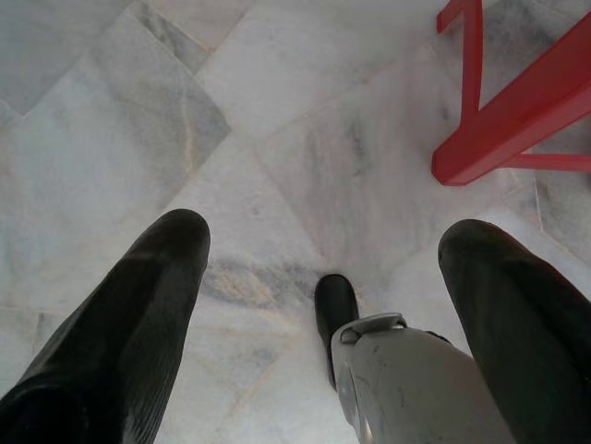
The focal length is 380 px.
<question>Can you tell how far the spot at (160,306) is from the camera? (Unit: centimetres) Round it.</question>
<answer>7 cm</answer>
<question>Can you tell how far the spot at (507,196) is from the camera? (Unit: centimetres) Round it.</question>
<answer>66 cm</answer>
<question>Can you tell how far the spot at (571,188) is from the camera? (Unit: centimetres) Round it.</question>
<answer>66 cm</answer>
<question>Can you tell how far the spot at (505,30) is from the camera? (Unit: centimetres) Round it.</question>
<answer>70 cm</answer>
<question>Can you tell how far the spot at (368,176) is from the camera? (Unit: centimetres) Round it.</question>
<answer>67 cm</answer>
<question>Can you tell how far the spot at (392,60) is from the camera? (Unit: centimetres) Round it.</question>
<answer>70 cm</answer>
